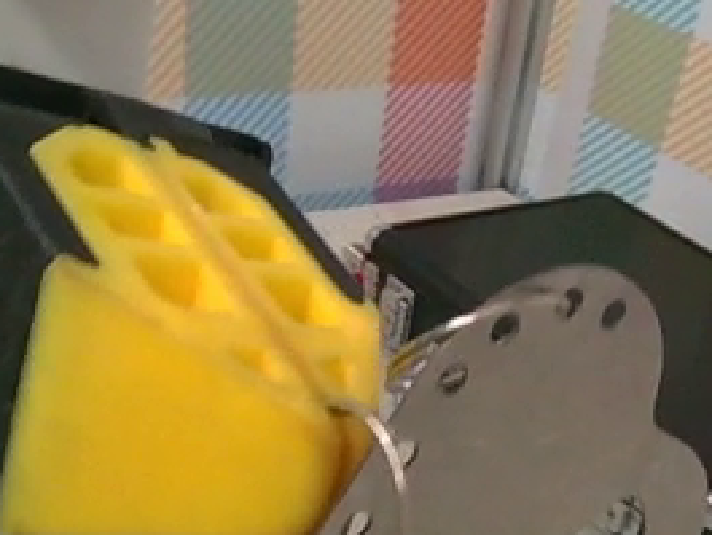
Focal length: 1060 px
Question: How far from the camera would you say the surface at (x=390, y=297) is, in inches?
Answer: I'd say 24.7 inches.

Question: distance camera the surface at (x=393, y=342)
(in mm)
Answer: Around 629 millimeters.

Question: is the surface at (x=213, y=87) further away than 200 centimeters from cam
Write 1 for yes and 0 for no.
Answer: 0

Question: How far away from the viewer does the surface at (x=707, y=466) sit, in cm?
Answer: Roughly 46.0 centimeters from the viewpoint.

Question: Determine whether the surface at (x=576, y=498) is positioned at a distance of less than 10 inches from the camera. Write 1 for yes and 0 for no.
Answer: 1

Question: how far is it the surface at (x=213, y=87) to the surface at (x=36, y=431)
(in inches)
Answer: It comes to 27.6 inches.

